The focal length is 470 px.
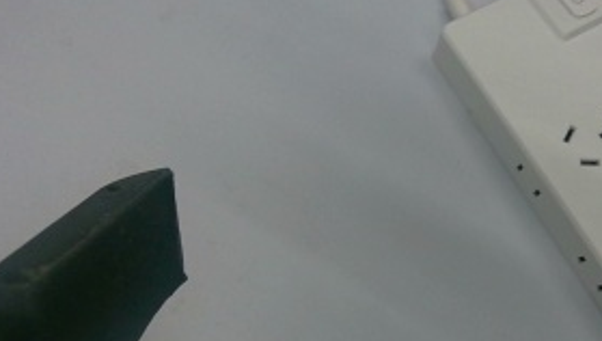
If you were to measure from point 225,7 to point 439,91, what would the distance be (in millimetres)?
119

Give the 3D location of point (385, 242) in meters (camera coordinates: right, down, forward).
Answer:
(0.037, 0.031, 0.200)

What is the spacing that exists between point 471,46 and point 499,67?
0.016m

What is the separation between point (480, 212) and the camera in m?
0.197

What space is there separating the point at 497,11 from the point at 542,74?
36mm

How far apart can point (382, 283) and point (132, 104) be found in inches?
5.74

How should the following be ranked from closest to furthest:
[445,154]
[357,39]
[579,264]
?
1. [579,264]
2. [445,154]
3. [357,39]

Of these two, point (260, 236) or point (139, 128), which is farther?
point (139, 128)

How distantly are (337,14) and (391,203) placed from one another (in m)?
0.103

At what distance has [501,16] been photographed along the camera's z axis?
0.197 meters

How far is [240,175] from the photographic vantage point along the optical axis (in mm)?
218

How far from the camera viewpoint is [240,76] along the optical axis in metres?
0.234

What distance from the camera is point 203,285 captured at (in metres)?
0.205

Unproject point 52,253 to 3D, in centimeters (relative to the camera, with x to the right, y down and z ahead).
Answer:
(-3.2, 1.1, 6.7)

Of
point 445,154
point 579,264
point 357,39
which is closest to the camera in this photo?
point 579,264

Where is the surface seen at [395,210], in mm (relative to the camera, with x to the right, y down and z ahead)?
(42, 17, 203)

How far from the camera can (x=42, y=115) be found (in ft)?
0.795

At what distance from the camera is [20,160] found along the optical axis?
23.6cm

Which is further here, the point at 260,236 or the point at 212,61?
the point at 212,61

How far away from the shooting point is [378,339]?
7.42 inches

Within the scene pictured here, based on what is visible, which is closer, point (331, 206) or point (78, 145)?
point (331, 206)

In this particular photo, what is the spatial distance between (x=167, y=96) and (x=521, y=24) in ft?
0.553

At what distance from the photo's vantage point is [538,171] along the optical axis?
0.177m
